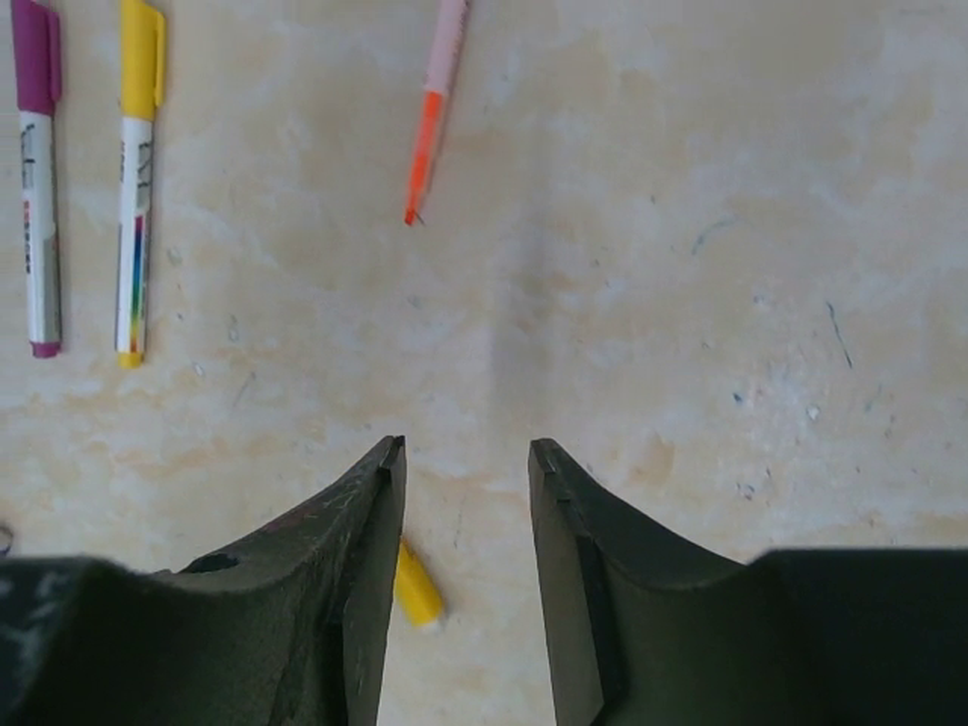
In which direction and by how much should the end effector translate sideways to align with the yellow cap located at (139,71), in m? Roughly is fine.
0.12 meters to the left.
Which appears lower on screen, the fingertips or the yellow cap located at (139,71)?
The fingertips are lower in the image.
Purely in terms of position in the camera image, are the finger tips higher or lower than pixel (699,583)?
In the camera image, the finger tips appear higher than pixel (699,583).
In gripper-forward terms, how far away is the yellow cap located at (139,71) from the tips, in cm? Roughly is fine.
The yellow cap located at (139,71): 14 centimeters.
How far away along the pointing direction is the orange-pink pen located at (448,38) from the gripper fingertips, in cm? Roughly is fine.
About 13 centimeters, forward only.
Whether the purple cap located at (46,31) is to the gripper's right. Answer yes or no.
No.
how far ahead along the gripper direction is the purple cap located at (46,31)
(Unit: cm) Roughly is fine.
About 17 centimeters.
